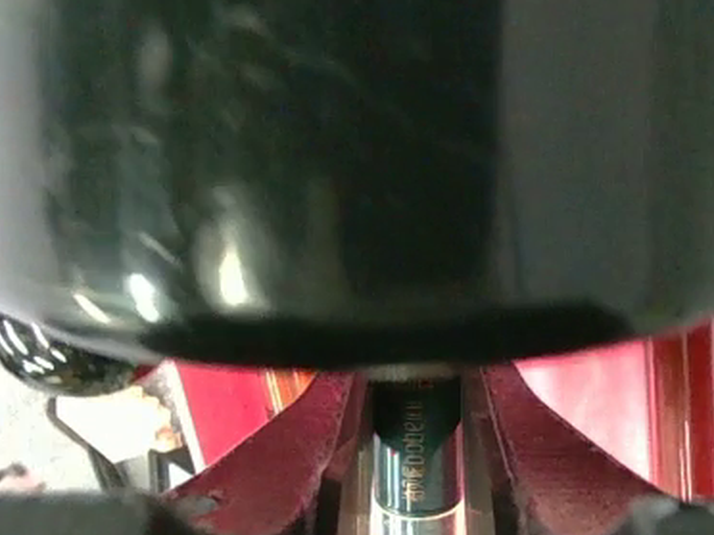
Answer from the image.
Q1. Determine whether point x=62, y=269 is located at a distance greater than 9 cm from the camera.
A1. Nope

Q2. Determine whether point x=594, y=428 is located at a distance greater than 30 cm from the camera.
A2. Nope

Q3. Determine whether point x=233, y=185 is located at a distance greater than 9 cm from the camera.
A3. Nope

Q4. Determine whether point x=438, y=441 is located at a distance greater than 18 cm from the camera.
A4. Nope

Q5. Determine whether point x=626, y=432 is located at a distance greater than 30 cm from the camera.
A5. Nope

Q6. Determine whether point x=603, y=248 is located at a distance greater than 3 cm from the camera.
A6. Yep

